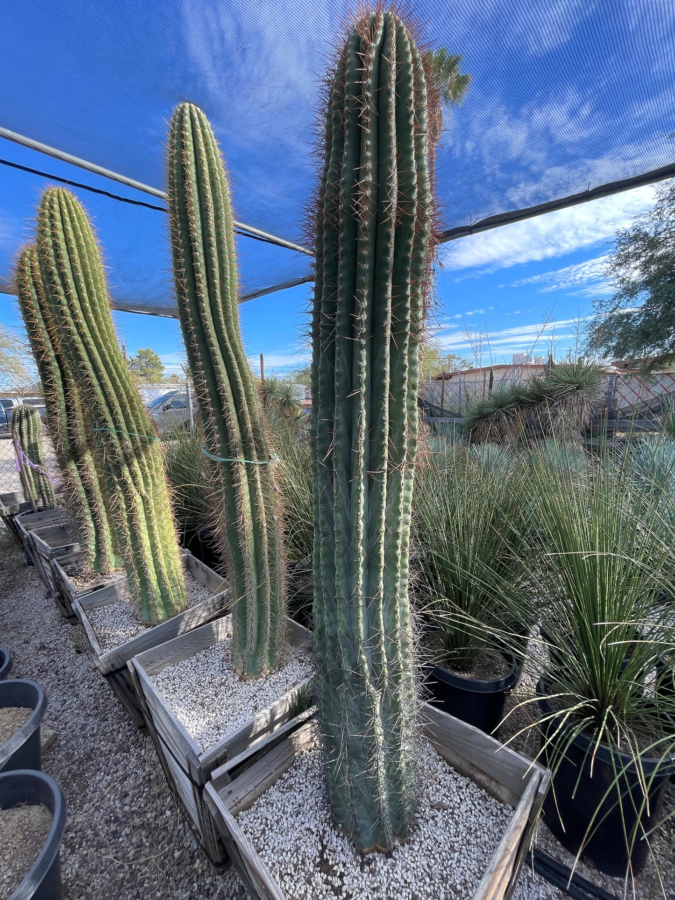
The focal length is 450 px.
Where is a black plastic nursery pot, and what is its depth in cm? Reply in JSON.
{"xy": [472, 696], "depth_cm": 163.2}
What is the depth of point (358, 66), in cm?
102.1
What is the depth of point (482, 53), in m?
2.25
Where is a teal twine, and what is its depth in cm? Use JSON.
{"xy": [239, 459], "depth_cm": 167.0}
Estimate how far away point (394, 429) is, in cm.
109.8
